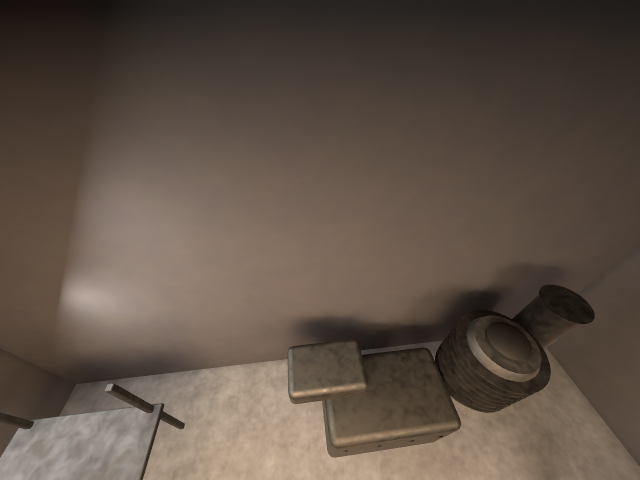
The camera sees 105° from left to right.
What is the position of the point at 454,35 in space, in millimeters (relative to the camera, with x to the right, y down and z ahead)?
(471, -716, 858)

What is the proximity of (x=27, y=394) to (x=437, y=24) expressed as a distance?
141.96 inches

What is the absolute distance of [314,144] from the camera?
106.4 cm

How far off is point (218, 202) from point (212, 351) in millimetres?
1700

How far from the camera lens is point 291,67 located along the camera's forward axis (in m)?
0.867

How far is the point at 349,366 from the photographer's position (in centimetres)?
156.5

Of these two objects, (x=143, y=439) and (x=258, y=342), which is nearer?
(x=143, y=439)

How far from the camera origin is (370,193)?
1273 millimetres

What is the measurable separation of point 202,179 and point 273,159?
0.338 m

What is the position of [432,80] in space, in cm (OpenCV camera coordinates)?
(43.5, -61.6, 94.7)

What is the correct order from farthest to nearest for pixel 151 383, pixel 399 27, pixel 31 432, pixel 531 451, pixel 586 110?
pixel 151 383
pixel 531 451
pixel 31 432
pixel 586 110
pixel 399 27

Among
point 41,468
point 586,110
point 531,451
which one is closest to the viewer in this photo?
point 586,110

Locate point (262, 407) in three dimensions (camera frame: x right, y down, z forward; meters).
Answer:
(-0.535, 1.558, 2.281)

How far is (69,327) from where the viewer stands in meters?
1.764

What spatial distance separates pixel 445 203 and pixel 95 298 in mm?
2242

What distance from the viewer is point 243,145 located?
1.032 meters

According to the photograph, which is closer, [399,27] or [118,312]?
[399,27]

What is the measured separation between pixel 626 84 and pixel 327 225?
56.36 inches

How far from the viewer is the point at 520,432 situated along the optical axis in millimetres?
2153

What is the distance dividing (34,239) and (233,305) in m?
1.097

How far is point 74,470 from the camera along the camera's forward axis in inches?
50.04

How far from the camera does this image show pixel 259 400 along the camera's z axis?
7.617 feet

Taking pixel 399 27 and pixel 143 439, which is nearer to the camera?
pixel 399 27
